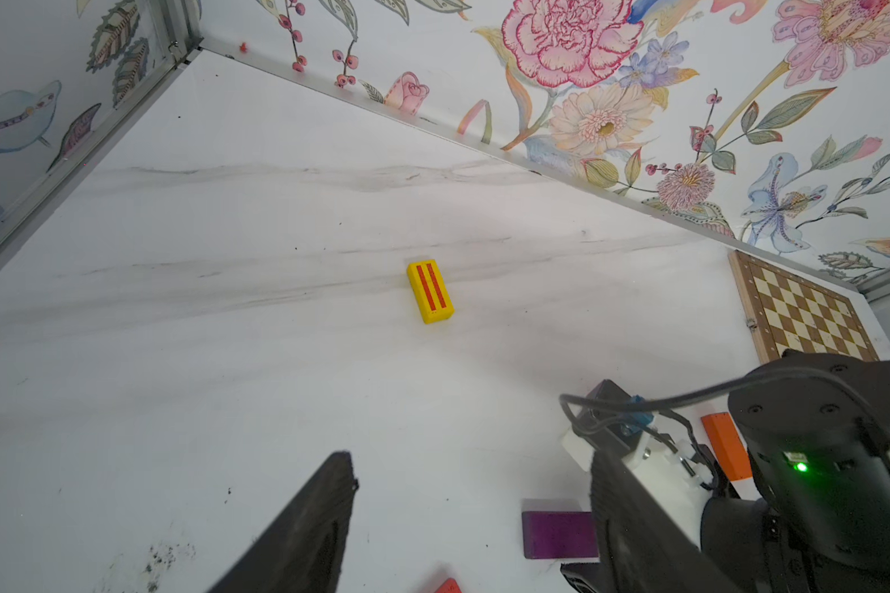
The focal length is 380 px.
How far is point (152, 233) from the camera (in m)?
0.319
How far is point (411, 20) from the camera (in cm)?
45.1
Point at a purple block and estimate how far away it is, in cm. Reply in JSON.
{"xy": [559, 534], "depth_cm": 29.5}
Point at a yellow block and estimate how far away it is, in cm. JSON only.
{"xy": [427, 282], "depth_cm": 37.2}
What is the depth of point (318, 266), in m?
0.356
